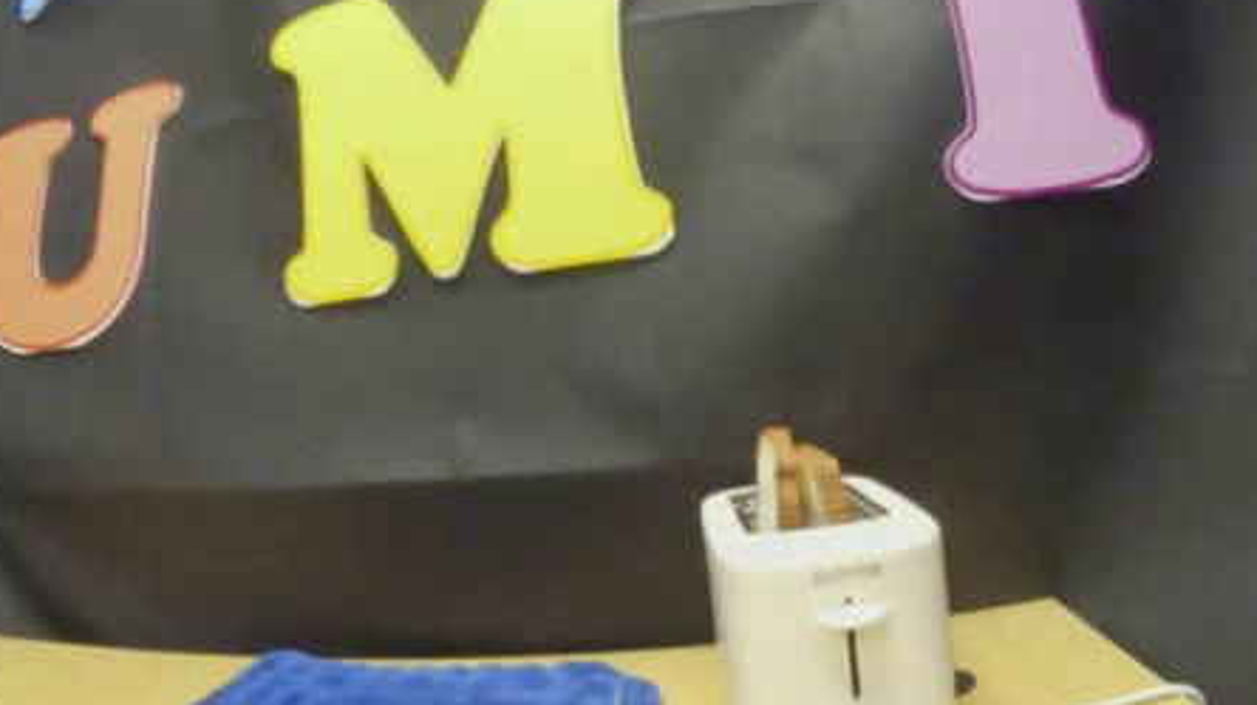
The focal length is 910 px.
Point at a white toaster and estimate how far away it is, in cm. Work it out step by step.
Pixel: (825, 590)
Opposite edges: (720, 643), (948, 617)
Size in the image = sqrt((948 - 720)^2 + (643 - 617)^2) = 229 px
Physical size: about 11.9 cm
Depth = focal length * physical size / size in the image = 910 * 11.9 / 229 = 47.3 cm
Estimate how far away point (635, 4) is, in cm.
68.0
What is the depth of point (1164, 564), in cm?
61.8
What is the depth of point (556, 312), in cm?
68.4
